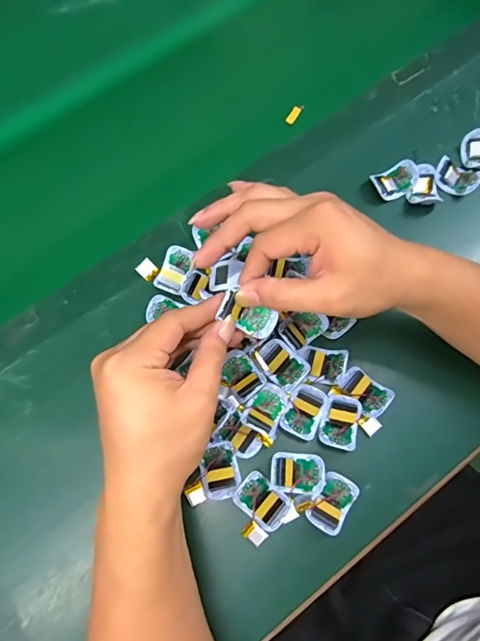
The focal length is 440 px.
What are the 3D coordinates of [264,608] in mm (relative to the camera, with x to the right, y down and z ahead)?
(19, 225, 345)

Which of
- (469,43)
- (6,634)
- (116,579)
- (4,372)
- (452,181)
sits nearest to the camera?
(116,579)

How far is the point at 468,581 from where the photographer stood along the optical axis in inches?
17.66

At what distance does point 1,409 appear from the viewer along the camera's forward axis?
0.374 meters

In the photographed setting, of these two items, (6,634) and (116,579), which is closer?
(116,579)

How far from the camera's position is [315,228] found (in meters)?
0.282

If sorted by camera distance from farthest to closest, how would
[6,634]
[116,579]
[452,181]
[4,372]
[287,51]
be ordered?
1. [287,51]
2. [452,181]
3. [4,372]
4. [6,634]
5. [116,579]

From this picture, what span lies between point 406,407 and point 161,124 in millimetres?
768

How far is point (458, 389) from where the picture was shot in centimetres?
37.8

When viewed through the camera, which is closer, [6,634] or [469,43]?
[6,634]

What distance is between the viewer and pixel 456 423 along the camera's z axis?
1.237ft

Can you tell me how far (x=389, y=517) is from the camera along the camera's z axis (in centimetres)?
35.6

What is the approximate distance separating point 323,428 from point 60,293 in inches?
10.29

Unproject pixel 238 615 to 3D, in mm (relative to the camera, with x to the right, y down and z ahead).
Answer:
(-1, 227, 341)

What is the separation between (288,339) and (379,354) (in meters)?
0.082

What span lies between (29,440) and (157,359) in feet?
0.569

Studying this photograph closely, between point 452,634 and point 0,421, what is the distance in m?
0.423

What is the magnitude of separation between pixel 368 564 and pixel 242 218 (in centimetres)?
39.7

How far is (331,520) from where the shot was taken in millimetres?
339

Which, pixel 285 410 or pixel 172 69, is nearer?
pixel 285 410

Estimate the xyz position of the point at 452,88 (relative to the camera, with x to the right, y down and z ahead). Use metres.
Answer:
(0.232, -0.253, 0.481)

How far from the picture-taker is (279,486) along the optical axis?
0.350m

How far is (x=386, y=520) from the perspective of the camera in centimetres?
35.7
